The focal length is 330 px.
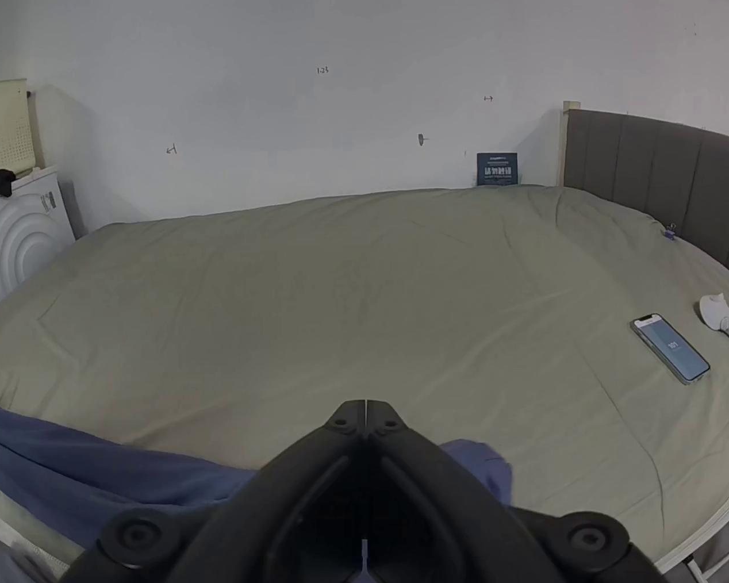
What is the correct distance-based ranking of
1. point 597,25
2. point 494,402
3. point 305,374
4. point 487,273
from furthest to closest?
point 597,25 → point 487,273 → point 305,374 → point 494,402

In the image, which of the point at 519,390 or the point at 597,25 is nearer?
the point at 519,390

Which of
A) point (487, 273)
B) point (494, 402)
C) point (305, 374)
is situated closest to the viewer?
point (494, 402)

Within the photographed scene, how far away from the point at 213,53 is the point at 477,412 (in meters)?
1.30

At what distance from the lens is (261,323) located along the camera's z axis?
491 mm

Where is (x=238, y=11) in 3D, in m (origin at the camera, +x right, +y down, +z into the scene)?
(-0.455, -0.972, 0.805)

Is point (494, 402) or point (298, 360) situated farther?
point (298, 360)

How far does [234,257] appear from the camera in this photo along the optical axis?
706mm

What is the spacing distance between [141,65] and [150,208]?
59.7cm

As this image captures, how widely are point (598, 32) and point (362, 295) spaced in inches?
57.53

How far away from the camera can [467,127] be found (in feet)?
3.48

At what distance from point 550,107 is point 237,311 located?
4.262 feet

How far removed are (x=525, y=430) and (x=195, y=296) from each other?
22.50 inches

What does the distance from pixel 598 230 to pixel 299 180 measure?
3.225 ft

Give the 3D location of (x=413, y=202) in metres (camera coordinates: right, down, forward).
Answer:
(0.149, -0.272, 0.963)

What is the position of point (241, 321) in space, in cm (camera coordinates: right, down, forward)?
(-19.5, 4.9, 49.8)

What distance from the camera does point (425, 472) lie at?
6.9cm

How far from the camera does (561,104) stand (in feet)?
3.27

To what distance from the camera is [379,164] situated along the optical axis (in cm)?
112.4

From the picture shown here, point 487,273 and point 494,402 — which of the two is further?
point 487,273

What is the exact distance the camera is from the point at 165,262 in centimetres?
71.5

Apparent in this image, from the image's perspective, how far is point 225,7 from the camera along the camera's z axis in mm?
790

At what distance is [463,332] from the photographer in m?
0.43
